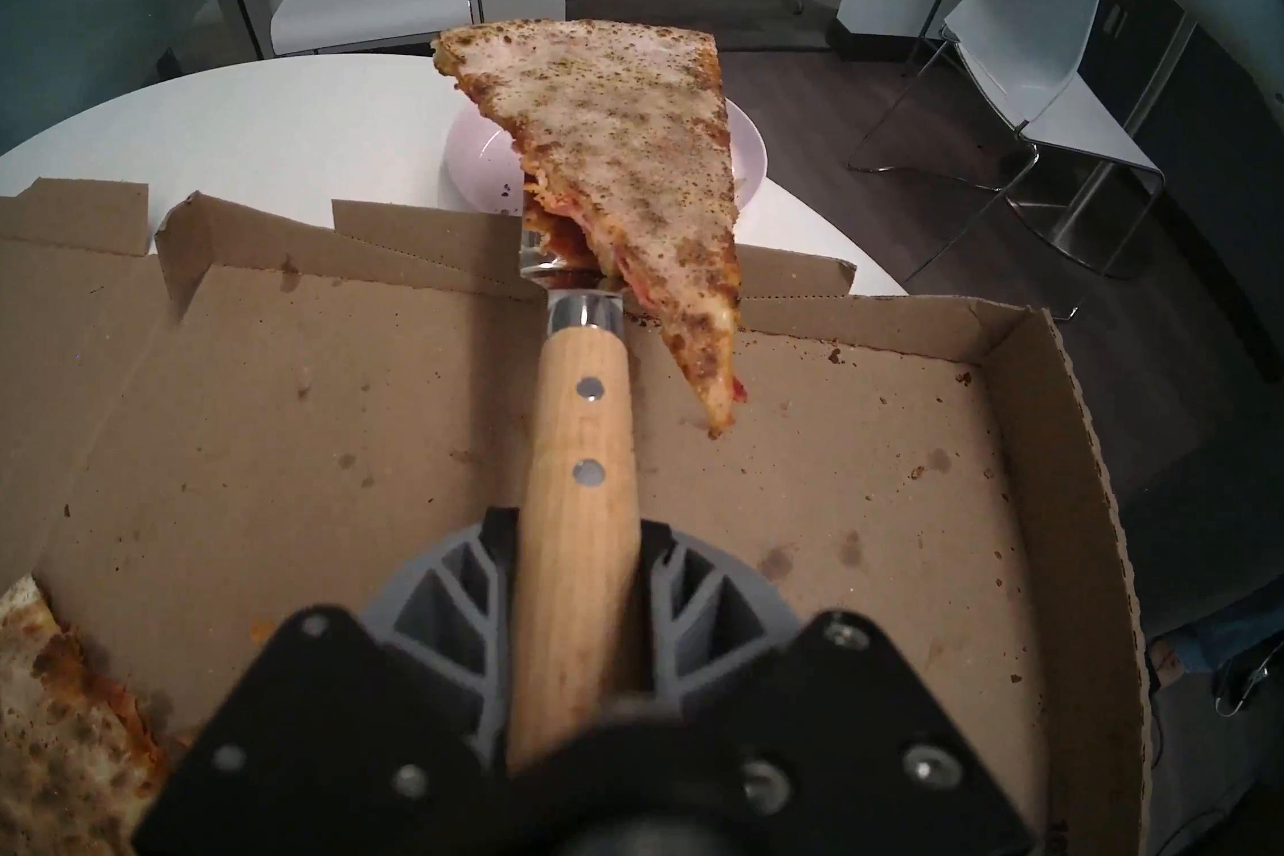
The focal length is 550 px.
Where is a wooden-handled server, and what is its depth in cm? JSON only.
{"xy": [573, 647], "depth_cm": 9.5}
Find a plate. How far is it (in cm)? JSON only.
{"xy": [482, 165], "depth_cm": 32.8}
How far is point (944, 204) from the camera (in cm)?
150.1
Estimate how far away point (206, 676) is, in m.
0.165
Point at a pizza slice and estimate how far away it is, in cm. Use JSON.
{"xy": [614, 114], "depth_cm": 21.7}
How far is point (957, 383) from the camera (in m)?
0.239
